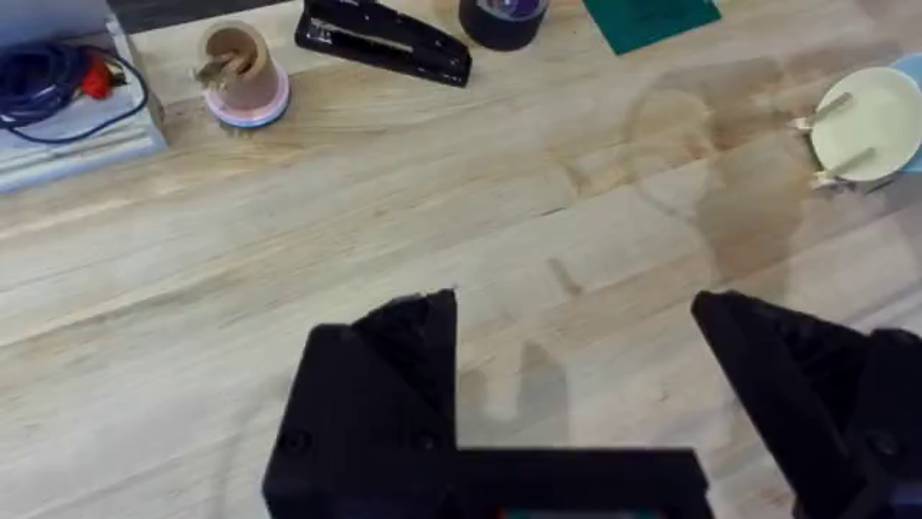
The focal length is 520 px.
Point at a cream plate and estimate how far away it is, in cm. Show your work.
Location: (872, 129)
Endpoints: (866, 69), (866, 180)
Apparent size = 180 - 69 = 111 px
Actual size ≈ 11.4 cm
Depth = focal length · actual size / apparent size = 520 · 11.4 / 111 = 53.4 cm
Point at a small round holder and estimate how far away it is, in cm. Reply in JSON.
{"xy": [242, 75], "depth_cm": 45.2}
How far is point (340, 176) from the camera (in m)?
0.52
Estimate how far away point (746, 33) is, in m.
0.65
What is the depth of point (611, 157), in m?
0.57
